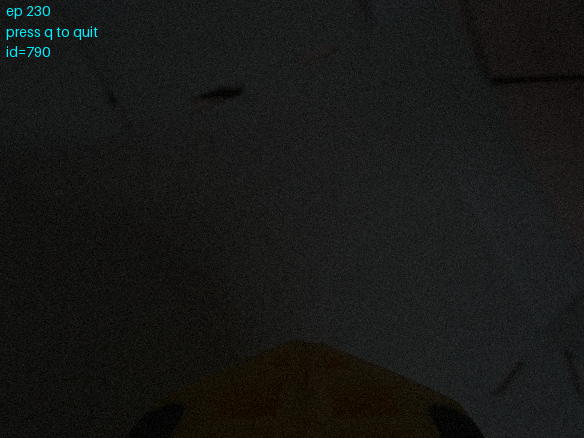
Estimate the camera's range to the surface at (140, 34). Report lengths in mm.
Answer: 121 mm
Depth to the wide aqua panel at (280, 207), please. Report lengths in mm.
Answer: 129 mm
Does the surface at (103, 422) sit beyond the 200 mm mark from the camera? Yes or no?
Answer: No
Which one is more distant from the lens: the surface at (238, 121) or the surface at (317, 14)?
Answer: The surface at (317, 14)
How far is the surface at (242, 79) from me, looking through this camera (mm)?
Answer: 132 mm
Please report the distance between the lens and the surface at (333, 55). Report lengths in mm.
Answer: 149 mm
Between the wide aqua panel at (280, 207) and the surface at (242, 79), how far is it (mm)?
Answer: 45 mm
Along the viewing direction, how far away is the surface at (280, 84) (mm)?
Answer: 137 mm
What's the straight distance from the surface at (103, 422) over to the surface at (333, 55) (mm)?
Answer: 139 mm
